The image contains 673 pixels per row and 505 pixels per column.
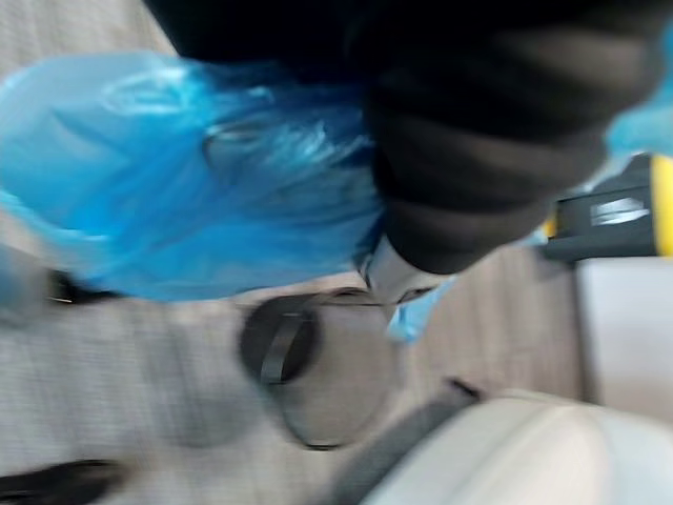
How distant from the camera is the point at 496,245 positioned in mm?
78

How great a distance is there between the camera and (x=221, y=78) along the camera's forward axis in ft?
0.254

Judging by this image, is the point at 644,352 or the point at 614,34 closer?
the point at 614,34

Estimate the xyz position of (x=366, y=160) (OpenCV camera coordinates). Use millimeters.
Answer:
(5, -26, 82)

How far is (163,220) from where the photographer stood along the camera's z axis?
9.7 cm

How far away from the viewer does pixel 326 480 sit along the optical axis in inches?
28.31

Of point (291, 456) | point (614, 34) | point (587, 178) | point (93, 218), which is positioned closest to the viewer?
point (614, 34)

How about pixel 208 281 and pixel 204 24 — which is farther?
pixel 208 281

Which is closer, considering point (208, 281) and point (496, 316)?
point (208, 281)

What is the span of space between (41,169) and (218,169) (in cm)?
4.4

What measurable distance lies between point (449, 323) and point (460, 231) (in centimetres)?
95.0

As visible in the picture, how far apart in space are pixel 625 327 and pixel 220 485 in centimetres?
148.9

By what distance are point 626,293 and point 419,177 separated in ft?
5.151

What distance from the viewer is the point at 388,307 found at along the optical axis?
0.161 metres

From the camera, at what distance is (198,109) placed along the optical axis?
79mm

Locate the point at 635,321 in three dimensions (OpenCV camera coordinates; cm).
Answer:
(109.8, 22.6, 122.3)

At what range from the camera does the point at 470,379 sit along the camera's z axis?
1.008 meters

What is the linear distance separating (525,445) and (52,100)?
74.5cm

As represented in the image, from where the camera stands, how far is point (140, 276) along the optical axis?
105mm

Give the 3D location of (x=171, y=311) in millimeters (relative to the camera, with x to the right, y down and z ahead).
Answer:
(-304, 85, 544)

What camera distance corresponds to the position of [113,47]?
507mm

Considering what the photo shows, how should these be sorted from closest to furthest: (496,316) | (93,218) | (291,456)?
(93,218), (291,456), (496,316)

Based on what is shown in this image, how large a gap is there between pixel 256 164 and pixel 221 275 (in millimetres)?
50
